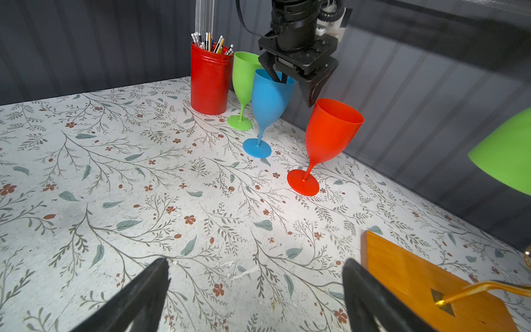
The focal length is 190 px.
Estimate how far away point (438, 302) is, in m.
0.265
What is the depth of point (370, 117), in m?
0.513
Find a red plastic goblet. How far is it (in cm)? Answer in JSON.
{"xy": [336, 121], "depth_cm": 28.7}
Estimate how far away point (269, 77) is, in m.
0.402
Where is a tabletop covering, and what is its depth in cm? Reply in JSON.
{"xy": [131, 179], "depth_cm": 32.3}
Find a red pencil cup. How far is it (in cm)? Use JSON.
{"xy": [211, 65], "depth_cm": 45.6}
